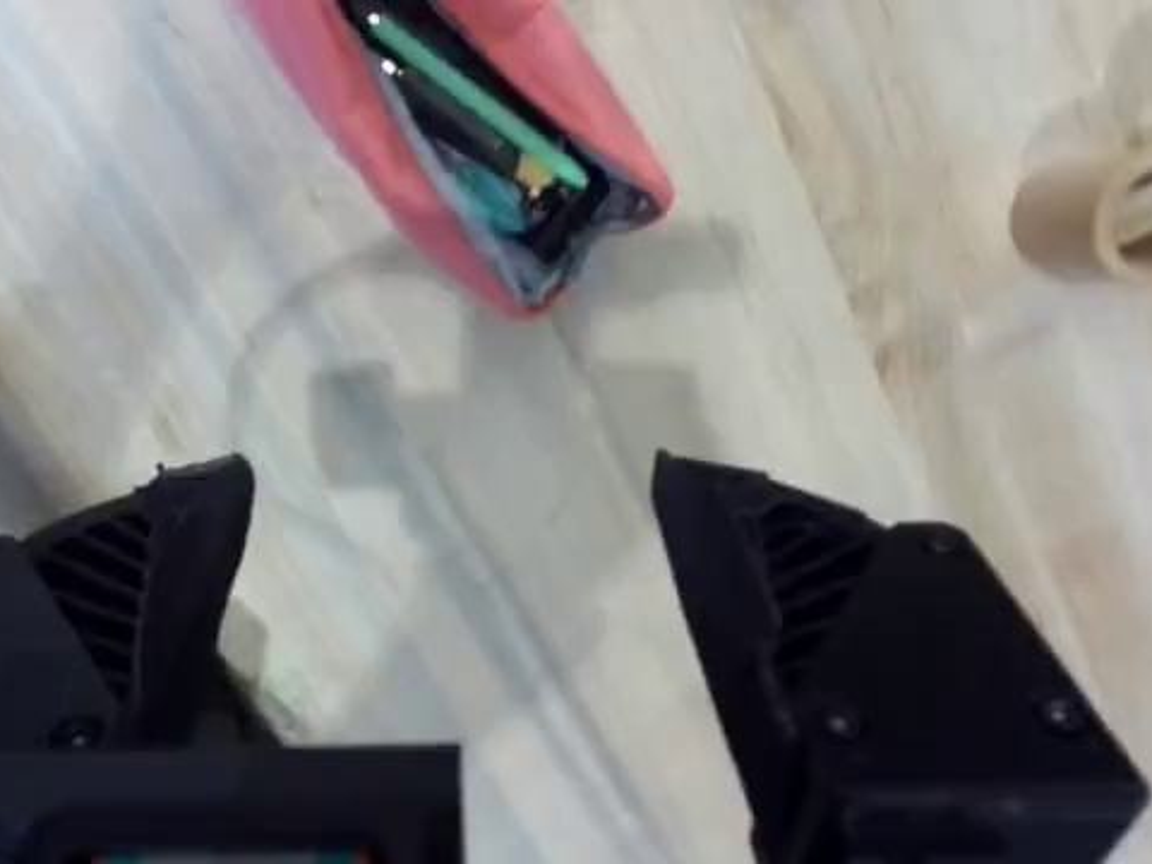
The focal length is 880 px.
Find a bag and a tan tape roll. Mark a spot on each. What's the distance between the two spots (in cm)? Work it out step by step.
Bag: pixel (454, 92), depth ≈ 37.6 cm
Tan tape roll: pixel (1100, 229), depth ≈ 37.3 cm
Gap in the image plane ≈ 28.1 cm
Depth gap = 37.6 − 37.3 = 0.3 cm
Total distance = √(gap in the image plane² + depth gap²) = √(28.1² + 0.3²) = 28.1 cm
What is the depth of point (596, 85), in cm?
34.2
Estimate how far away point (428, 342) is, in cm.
44.0
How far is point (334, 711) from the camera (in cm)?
49.6
